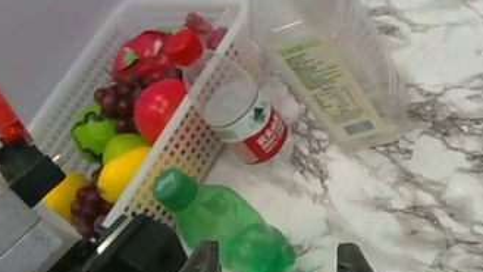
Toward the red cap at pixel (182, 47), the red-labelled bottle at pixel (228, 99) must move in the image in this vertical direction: up.
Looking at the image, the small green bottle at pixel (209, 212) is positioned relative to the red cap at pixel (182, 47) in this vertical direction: down.
